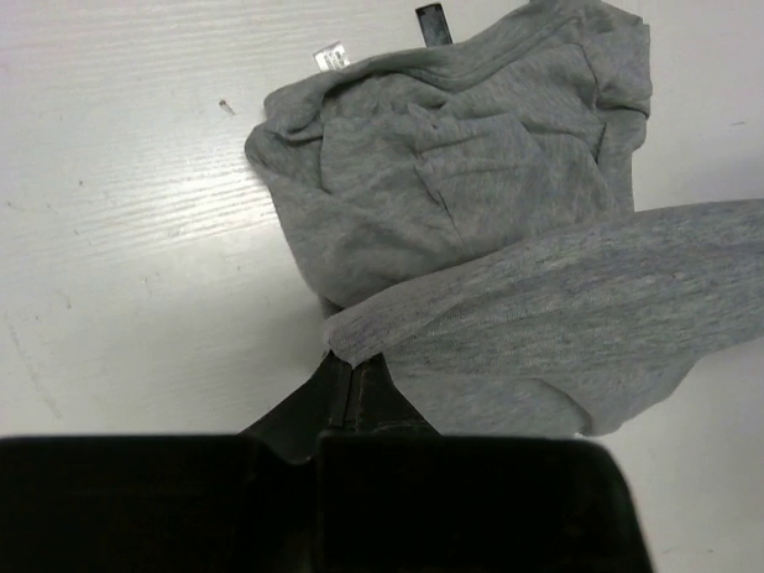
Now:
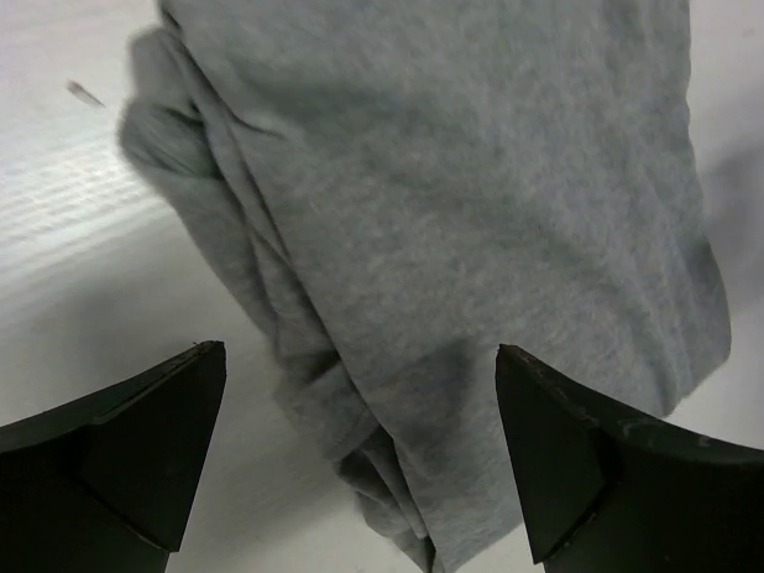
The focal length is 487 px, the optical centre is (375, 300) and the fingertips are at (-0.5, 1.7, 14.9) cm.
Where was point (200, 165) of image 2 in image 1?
[284, 168]
